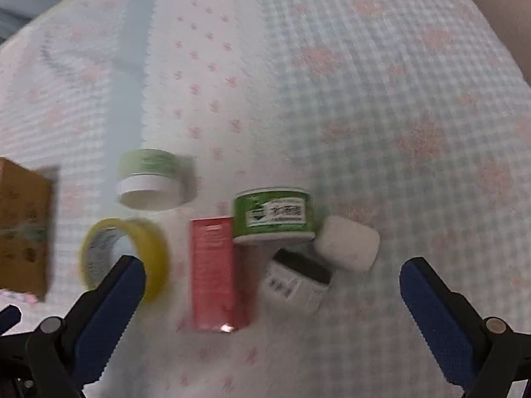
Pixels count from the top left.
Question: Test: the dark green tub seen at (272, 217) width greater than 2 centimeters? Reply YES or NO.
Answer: YES.

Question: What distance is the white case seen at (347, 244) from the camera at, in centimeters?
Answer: 25.6 centimeters or so.

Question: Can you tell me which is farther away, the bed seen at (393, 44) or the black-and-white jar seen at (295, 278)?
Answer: The more distant is the bed.

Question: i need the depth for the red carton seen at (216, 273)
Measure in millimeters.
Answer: Maybe 249 millimeters.

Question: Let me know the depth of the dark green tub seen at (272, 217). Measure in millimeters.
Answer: Maybe 234 millimeters.

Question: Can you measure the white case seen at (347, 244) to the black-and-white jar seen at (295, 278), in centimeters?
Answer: Just about 6.1 centimeters.

